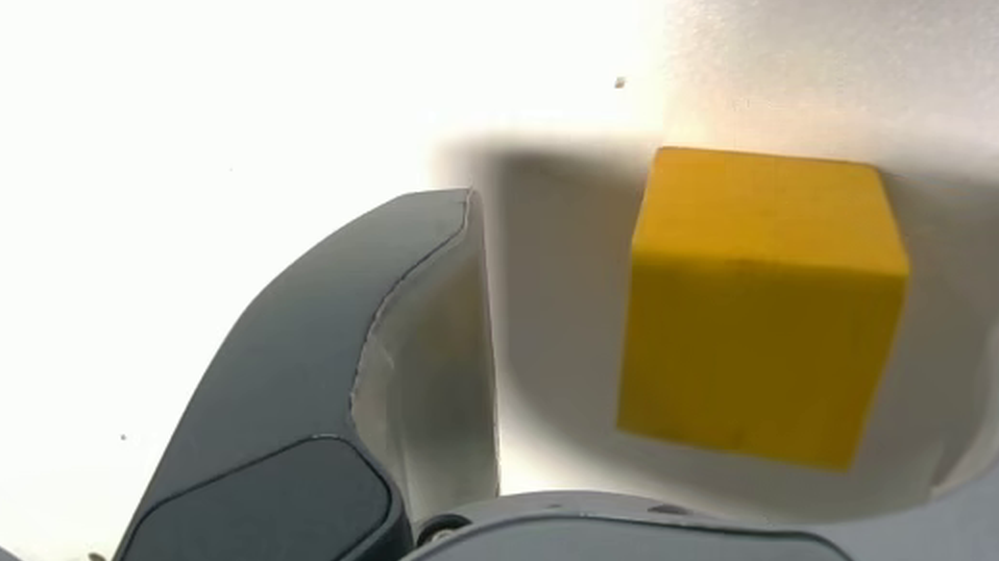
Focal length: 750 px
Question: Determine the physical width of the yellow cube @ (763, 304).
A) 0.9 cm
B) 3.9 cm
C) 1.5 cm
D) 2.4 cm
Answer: B)

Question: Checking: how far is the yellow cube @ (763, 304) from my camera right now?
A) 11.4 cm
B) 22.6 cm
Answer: A)

